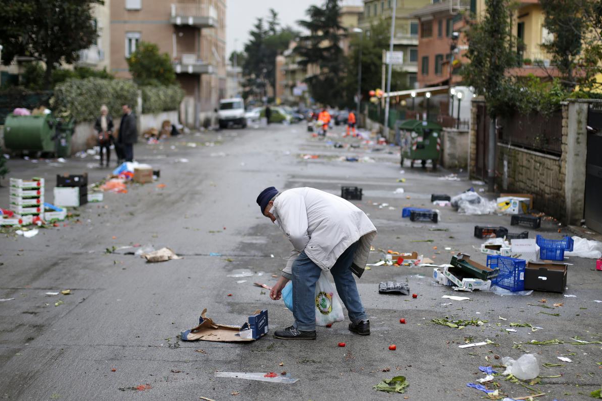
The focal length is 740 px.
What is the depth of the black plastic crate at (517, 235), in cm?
1182.0
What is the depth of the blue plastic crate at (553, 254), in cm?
1042.2
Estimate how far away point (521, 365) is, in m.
5.645
